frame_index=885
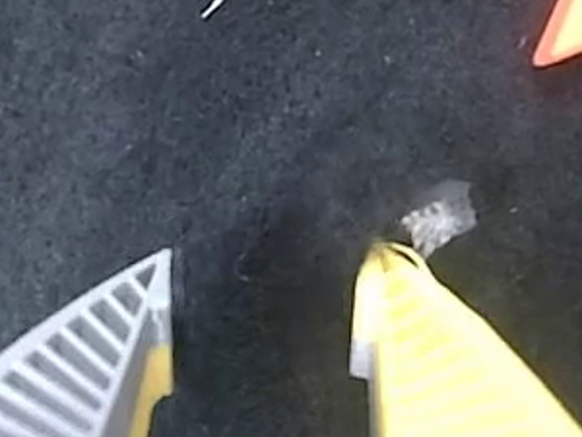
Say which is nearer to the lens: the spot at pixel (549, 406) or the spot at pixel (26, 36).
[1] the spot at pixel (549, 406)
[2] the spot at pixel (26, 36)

1

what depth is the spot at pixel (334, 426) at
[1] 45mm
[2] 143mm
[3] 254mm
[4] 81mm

2

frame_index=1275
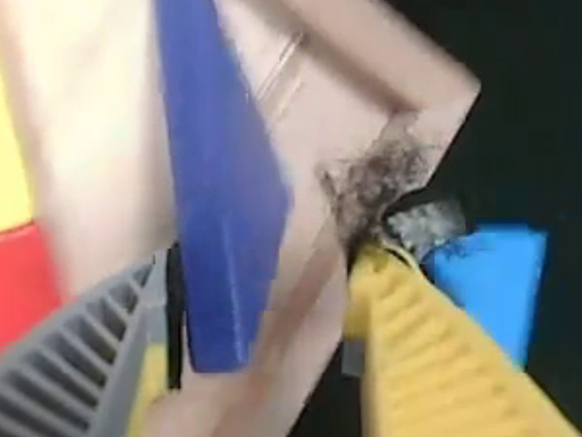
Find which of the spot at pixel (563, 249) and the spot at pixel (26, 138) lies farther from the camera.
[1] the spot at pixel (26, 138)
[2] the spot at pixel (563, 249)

2

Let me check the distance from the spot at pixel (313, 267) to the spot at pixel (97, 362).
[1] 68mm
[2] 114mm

1

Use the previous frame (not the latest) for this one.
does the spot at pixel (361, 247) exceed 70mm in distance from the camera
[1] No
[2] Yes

2

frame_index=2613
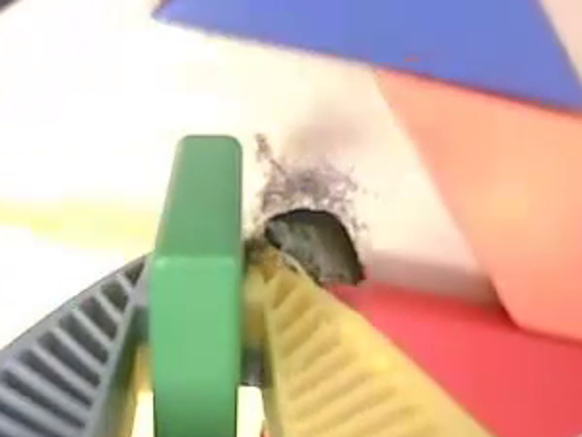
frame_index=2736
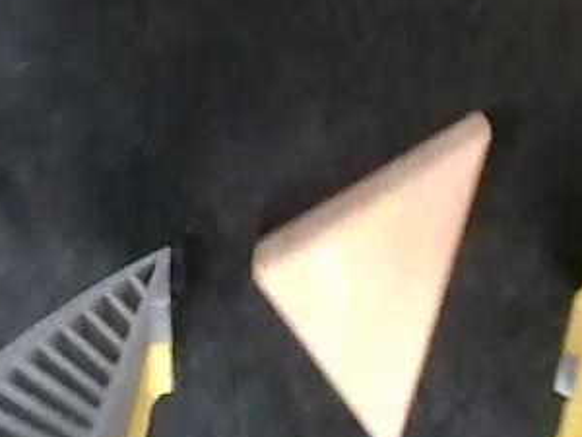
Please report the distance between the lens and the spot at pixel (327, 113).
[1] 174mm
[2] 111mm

2

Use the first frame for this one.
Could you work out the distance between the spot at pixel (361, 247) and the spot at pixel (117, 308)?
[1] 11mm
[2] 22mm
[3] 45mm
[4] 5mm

3

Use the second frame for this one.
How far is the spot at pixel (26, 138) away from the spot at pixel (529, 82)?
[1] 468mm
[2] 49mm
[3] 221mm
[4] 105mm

4

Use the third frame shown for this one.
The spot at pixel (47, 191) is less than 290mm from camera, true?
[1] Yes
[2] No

1

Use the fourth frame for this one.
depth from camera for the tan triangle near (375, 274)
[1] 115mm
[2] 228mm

1

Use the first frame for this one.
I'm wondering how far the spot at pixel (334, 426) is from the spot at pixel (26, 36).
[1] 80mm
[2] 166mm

1

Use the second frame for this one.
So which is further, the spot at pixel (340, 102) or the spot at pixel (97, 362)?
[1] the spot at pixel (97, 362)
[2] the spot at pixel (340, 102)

2

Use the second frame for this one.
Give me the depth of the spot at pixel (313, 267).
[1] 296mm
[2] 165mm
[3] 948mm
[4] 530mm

2

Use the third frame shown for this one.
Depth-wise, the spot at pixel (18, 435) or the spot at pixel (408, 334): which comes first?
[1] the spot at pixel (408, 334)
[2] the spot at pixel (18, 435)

2

